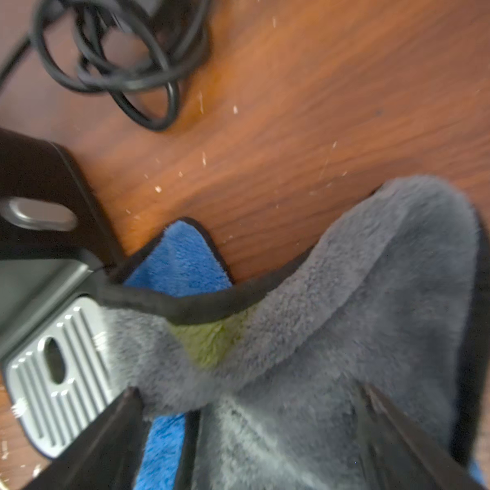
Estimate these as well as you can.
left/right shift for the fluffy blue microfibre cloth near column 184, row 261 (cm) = 3 left
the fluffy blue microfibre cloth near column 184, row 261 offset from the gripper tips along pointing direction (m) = 0.06
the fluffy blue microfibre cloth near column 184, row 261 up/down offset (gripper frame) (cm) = 2 up
